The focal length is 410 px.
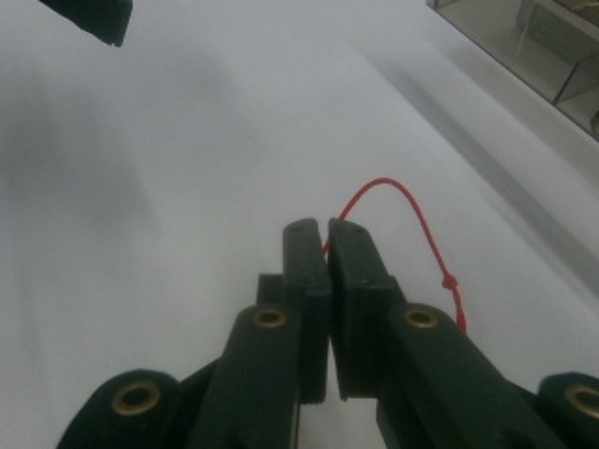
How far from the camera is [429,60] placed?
0.224m

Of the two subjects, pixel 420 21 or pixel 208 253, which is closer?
pixel 208 253

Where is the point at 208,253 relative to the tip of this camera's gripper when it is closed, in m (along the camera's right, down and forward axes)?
(-0.041, 0.005, 0.046)

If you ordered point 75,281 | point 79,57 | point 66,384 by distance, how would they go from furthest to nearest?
point 79,57 → point 75,281 → point 66,384

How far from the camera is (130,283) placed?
0.151 m

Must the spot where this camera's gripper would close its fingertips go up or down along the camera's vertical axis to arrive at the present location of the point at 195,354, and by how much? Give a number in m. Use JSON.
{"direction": "down", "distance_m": 0.038}

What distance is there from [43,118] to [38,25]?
0.090 metres

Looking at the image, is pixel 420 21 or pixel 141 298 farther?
pixel 420 21

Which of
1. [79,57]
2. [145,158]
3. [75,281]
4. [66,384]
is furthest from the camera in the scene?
[79,57]

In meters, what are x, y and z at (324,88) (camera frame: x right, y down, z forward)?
(0.013, -0.070, 0.212)

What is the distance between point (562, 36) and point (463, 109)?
6.4 centimetres

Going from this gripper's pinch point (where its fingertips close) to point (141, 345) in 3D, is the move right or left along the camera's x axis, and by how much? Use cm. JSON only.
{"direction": "left", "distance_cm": 6.0}

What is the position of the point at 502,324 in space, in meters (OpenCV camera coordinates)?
(0.071, 0.035, 0.144)

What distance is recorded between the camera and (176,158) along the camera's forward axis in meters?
0.186

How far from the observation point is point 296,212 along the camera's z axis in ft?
0.556

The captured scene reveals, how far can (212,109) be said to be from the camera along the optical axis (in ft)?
0.666

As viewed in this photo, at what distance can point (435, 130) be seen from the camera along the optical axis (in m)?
0.195

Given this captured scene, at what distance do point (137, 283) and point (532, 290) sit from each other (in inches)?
5.75

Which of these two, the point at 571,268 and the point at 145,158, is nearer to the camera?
the point at 571,268

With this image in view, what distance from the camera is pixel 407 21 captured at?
24.5 cm

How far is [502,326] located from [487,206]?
0.052m

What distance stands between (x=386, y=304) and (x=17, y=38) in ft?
0.912

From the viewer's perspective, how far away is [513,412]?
4.9 cm

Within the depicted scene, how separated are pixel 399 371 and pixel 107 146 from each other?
0.578 ft

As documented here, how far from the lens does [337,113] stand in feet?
0.662

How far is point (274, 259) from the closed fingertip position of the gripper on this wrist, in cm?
4.7

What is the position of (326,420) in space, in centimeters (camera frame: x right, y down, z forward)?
(0.8, 6.1, 12.7)
